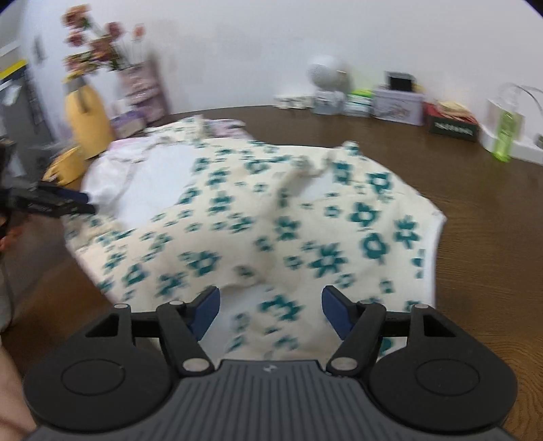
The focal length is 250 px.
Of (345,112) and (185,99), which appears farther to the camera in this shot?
(185,99)

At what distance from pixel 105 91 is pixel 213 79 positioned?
68.8 centimetres

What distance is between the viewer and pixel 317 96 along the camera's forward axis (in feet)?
1.726

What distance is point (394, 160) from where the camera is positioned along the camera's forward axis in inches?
12.95

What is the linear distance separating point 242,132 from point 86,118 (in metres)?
0.577

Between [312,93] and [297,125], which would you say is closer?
[297,125]

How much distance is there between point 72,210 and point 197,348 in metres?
0.357

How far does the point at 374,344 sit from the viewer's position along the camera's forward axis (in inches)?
2.57

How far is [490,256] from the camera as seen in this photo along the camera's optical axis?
0.181 meters

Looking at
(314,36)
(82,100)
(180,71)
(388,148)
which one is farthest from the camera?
(180,71)

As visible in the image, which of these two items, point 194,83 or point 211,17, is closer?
point 211,17

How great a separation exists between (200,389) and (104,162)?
1.722ft

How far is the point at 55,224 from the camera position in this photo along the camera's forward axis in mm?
368

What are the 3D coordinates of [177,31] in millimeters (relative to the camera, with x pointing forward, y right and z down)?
(616, -312, -675)

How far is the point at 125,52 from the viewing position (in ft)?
2.114

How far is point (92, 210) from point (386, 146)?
0.465 metres

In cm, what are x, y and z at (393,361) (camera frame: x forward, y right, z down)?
(5.3, 3.1, 3.3)

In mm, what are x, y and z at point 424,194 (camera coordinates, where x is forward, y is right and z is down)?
(262, 181, -45)

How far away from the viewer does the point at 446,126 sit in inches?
14.11

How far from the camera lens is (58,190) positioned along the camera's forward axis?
26.7cm

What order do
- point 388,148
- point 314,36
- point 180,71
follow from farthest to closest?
point 180,71
point 314,36
point 388,148

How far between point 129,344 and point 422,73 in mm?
608

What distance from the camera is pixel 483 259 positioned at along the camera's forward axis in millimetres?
180
